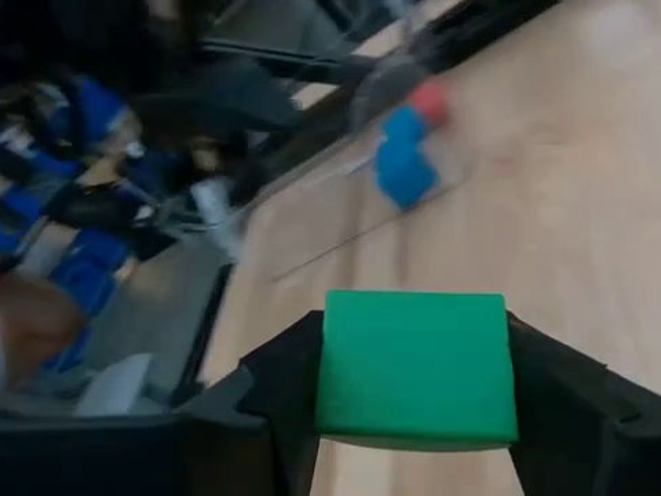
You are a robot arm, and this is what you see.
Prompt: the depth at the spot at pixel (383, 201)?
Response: 37.0 centimetres

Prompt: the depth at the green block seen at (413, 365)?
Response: 8.6 centimetres

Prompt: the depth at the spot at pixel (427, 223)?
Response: 31.6 centimetres

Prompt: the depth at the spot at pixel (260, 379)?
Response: 7.0 centimetres

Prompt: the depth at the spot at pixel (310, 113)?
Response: 53.5 centimetres

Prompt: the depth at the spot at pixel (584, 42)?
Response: 30.3 centimetres

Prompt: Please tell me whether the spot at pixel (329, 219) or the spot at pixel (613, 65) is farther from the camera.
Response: the spot at pixel (329, 219)

